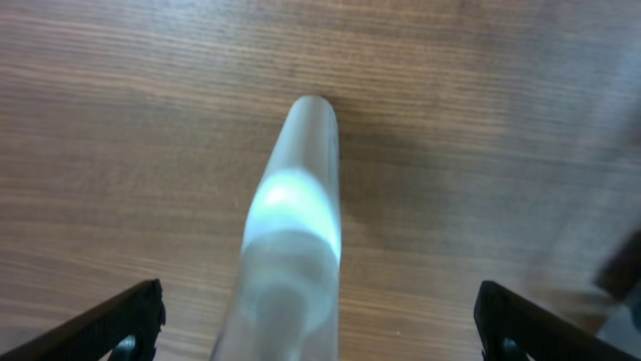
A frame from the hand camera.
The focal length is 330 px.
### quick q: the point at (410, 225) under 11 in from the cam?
yes

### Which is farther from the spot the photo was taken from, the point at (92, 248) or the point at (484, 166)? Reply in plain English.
I'd go with the point at (92, 248).

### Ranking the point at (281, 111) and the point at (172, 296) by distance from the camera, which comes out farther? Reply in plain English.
The point at (172, 296).

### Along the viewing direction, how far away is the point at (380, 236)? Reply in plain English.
The camera is 8.6 in from the point at (380, 236).

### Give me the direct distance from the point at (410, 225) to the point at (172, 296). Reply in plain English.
Estimated: 7.7 in.

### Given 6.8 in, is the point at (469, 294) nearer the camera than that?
no

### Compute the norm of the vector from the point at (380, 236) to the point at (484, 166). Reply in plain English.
roughly 3.1 in

